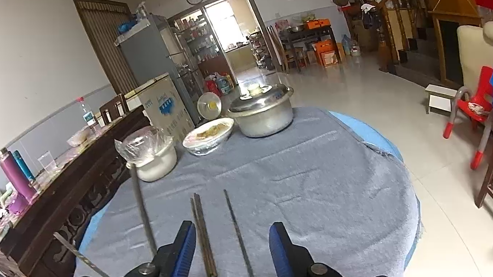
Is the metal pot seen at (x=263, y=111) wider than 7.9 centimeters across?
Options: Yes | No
Yes
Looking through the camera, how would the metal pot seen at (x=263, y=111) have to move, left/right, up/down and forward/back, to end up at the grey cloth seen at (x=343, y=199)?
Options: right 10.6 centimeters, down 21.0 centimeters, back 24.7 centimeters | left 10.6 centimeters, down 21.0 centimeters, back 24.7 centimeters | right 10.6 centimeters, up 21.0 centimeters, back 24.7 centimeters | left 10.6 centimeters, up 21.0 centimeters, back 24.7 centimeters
right 10.6 centimeters, down 21.0 centimeters, back 24.7 centimeters
